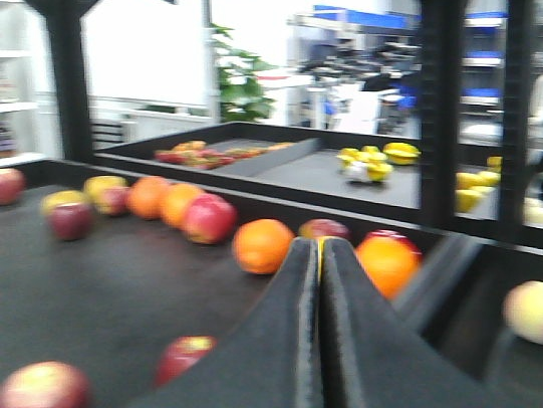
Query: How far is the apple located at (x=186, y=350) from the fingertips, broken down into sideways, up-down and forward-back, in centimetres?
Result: 12.7 cm to the left, 29.2 cm down and 29.3 cm forward
